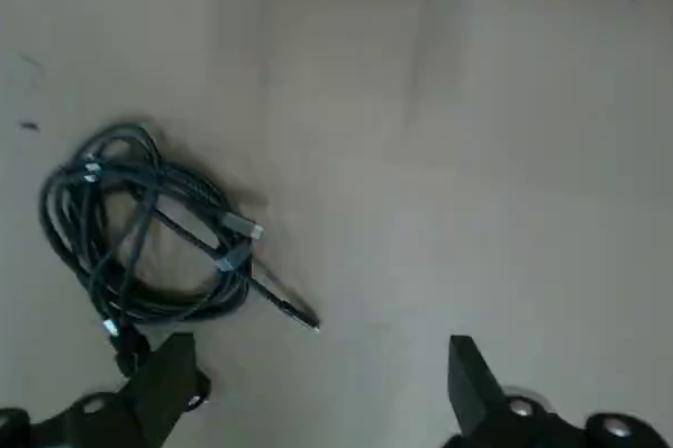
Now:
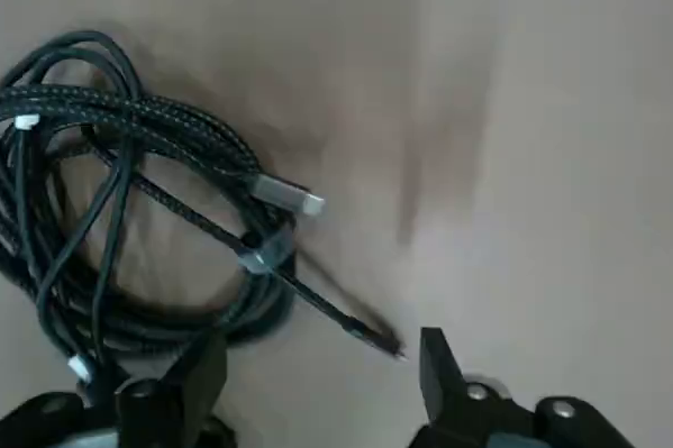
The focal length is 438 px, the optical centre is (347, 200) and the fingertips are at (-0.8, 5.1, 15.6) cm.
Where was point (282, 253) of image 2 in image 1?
[240, 260]
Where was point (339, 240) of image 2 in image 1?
[278, 251]
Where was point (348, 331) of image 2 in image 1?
[282, 310]
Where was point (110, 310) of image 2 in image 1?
[131, 293]
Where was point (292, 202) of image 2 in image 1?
[245, 230]
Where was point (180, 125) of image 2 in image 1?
[181, 181]
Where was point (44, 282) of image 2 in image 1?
[93, 272]
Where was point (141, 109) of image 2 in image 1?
[159, 172]
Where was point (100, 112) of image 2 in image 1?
[135, 173]
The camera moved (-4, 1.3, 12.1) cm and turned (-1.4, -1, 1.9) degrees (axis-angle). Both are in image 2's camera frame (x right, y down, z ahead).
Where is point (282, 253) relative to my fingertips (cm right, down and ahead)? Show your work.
Same point in image 1: (240, 260)
Lens distortion: small
With the camera's turn undone = (240, 260) rotated by (1.4, 1, -1.9) degrees = (250, 252)
Shift in x = 250 - 282 = -32 px
Pixels from centre = 250 - 347 = -97 px
Depth = (focal length * move right - pixels from centre * move ahead) / shift = (438 * (-4) - (-97) * 12.1) / (-32) = (-1752 - (-1173.7)) / (-32) = -578.3 / (-32) = 18.1 cm
Right of the camera = (x - centre x) * depth / focal length = (282 - 347) * 18.1 / 438 = -2.7 cm
Down from the camera = (y - centre y) * depth / focal length = (253 - 200) * 18.1 / 438 = 2.2 cm
Offset = (right, down, depth) - fingertips = (-2.7, 2.2, 18.1) - (-0.8, 5.1, 15.6) = (-1.9, -2.9, 2.5) cm
Would the fingertips close on that exact spot? no
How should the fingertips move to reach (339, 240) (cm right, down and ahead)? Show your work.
Same point in image 1: (278, 251)
Lens distortion: small
With the camera's turn undone = (278, 251) rotated by (1.4, 1, -1.9) degrees = (288, 242)
Shift in x = 288 - 339 = -51 px
Pixels from centre = 288 - 347 = -59 px
Depth = (focal length * move right - pixels from centre * move ahead) / shift = (438 * (-4) - (-59) * 12.1) / (-51) = (-1752 - (-713.9)) / (-51) = -1038.1 / (-51) = 20.4 cm
Right of the camera = (x - centre x) * depth / focal length = (339 - 347) * 20.4 / 438 = -0.4 cm
Down from the camera = (y - centre y) * depth / focal length = (240 - 200) * 20.4 / 438 = 1.9 cm
Offset = (right, down, depth) - fingertips = (-0.4, 1.9, 20.4) - (-0.8, 5.1, 15.6) = (0.4, -3.2, 4.8) cm
Would the fingertips close on that exact spot? no
